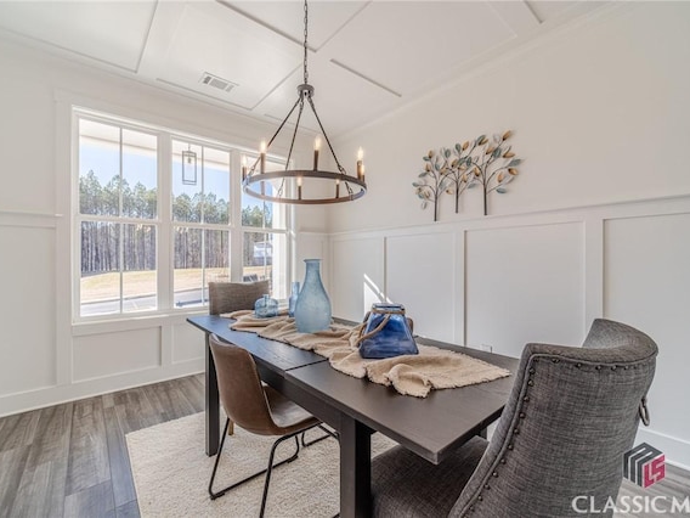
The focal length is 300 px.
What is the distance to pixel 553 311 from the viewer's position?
7.39ft

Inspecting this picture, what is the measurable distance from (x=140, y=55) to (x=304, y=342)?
8.73 feet

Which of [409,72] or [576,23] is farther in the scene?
[409,72]

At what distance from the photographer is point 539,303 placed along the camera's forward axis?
232cm

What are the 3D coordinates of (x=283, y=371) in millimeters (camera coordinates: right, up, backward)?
(-239, -432, -1158)

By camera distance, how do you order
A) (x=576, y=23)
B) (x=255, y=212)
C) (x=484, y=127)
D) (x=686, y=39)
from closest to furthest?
(x=686, y=39) → (x=576, y=23) → (x=484, y=127) → (x=255, y=212)

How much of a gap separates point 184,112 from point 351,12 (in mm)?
1995

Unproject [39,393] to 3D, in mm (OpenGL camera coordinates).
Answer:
(-2425, -1064, -2313)

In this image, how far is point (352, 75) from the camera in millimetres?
2704

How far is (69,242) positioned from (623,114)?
4162 mm

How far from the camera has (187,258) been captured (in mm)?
3146

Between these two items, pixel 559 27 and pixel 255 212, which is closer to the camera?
pixel 559 27

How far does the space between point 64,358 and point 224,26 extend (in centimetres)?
287

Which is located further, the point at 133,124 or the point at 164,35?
the point at 133,124

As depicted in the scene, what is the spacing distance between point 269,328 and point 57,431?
175 cm

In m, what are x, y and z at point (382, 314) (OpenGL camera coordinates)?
(0.15, -0.23, -1.27)

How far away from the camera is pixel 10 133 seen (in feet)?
7.38

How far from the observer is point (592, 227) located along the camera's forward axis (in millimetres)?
2089

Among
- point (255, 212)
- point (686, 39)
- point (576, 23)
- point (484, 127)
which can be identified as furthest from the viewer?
point (255, 212)

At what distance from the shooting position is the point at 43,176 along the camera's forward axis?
2.37m

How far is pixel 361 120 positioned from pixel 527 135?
1.83 metres

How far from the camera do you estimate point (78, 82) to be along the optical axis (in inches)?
98.7

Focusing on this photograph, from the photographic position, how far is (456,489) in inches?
36.8
